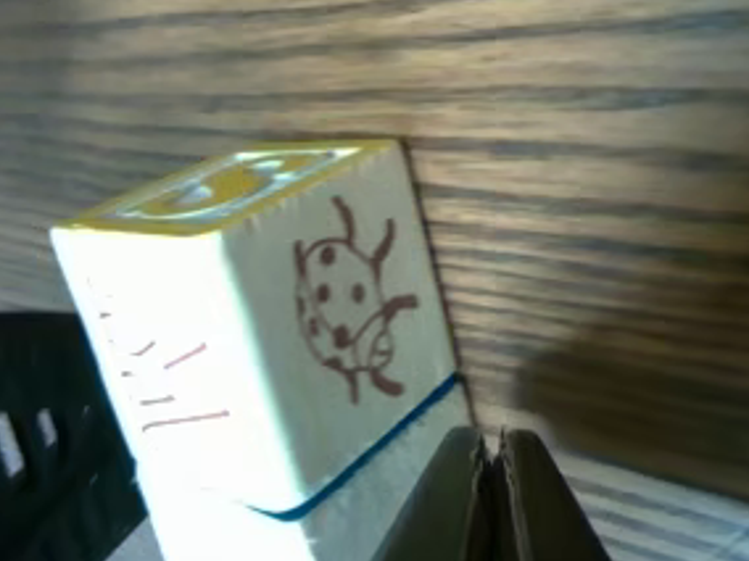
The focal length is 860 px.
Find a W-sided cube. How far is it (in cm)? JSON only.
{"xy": [251, 285], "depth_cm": 8.2}
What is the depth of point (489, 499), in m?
0.081
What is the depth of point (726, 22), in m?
0.073
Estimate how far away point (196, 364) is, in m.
0.086
